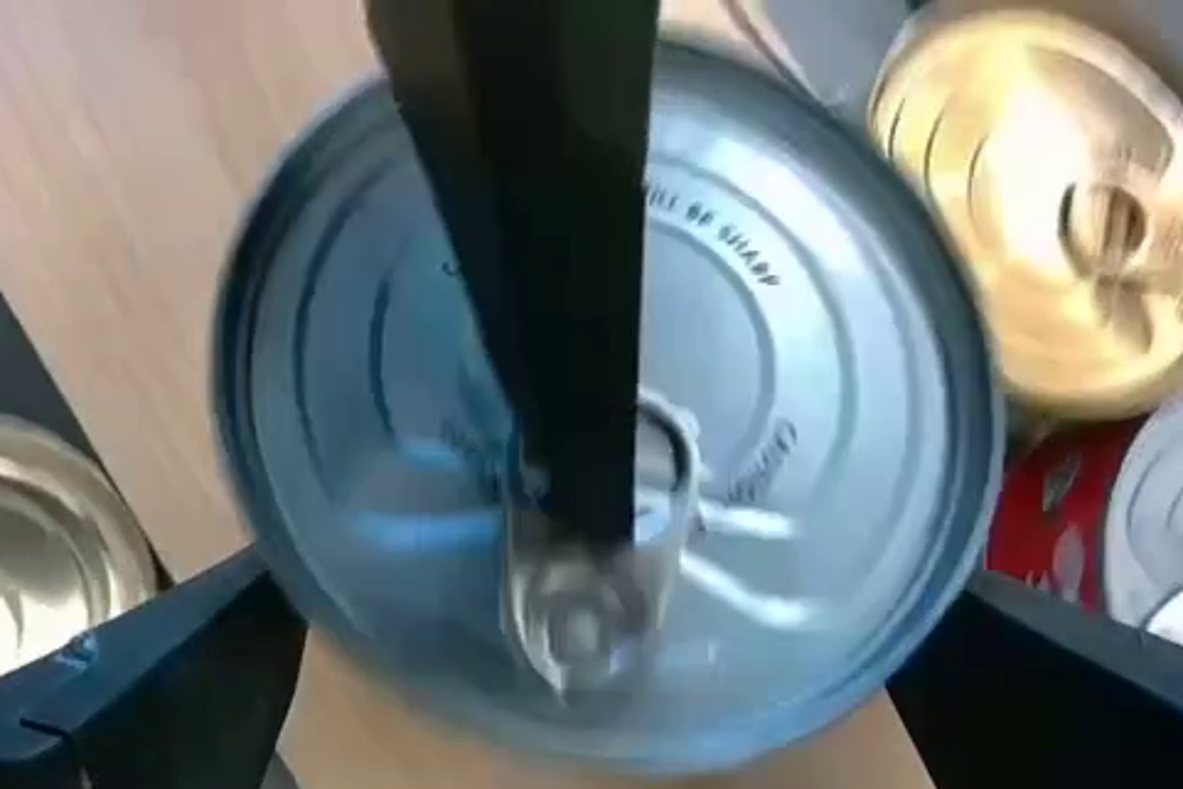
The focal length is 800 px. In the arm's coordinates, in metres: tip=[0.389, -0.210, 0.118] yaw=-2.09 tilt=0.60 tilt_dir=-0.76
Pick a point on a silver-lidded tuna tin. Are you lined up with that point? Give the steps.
Silver-lidded tuna tin: pixel (812, 335)
Spot straight below the gripper: (606, 580)
Error right in the picture ≈ 0.014 m
Error up in the picture ≈ 0.024 m
Picture right, in the arm's axes = (cos(yaw), sin(yaw)) = (cos(-2.09), sin(-2.09)) = (-0.496, -0.868)
Picture up, in the arm's axes = (-sin(yaw), cos(yaw)) = (0.868, -0.496)
Move = error right × picture right + error up × picture up = 0.014 × (-0.496, -0.868) + 0.024 × (0.868, -0.496) = (0.014, -0.024) m
Goal = tip + move = (0.389, -0.210) + (0.014, -0.024) = (0.403, -0.234) m
Length of the move = √(0.014² + (-0.024)²) = 0.028 m
Lined up (within 0.02 m)? 0.028 ≥ 0.02, so no
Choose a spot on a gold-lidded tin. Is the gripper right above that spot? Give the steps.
Gold-lidded tin: pixel (1058, 156)
Spot straight below the gripper: (606, 580)
Error right in the picture ≈ 0.100 m
Error up in the picture ≈ 0.086 m
Picture right, in the arm's axes = (cos(yaw), sin(yaw)) = (cos(-2.09), sin(-2.09)) = (-0.496, -0.868)
Picture up, in the arm's axes = (-sin(yaw), cos(yaw)) = (0.868, -0.496)
Move = error right × picture right + error up × picture up = 0.100 × (-0.496, -0.868) + 0.086 × (0.868, -0.496) = (0.025, -0.129) m
Goal = tip + move = (0.389, -0.210) + (0.025, -0.129) = (0.414, -0.339) m
Length of the move = √(0.025² + (-0.129)²) = 0.131 m
Lined up (within 0.02 m)? 0.131 ≥ 0.02, so no
